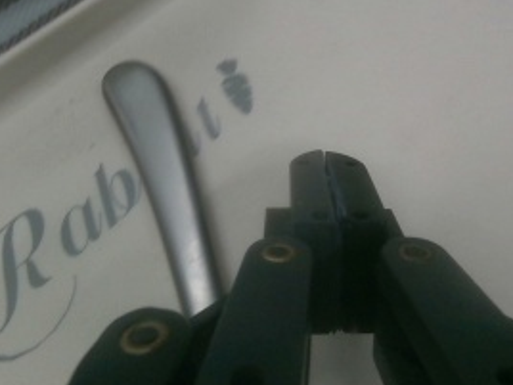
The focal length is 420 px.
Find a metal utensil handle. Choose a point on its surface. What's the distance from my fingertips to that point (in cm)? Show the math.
Where the fingertips would meet: pixel (319, 188), depth ≈ 11.4 cm
Metal utensil handle: pixel (134, 89), depth ≈ 12.6 cm
Forward = object depth - fingertip depth = 12.6 - 11.4 = 1.2 cm
Right of the fingertips ≈ -5.5 cm
Down from the fingertips ≈ -2.9 cm
Total distance = sqrt(forward^2 + right^2 + down^2) = sqrt(1.2^2 + (-5.5)^2 + (-2.9)^2) = 6.3 cm
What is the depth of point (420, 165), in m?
0.122
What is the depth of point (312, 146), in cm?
12.3
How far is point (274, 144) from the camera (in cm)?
12.3
